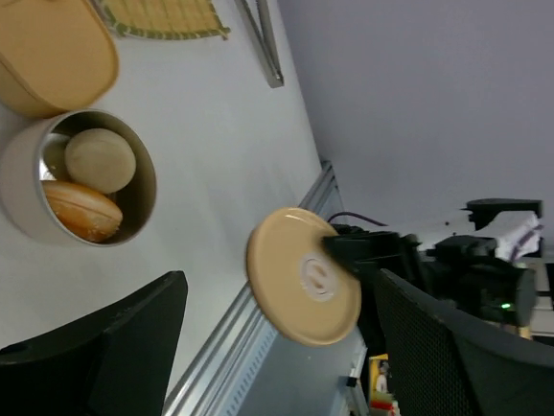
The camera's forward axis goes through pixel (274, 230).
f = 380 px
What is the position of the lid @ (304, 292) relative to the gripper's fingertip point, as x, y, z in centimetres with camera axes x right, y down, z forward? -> 2.3, 3.0, 14.7
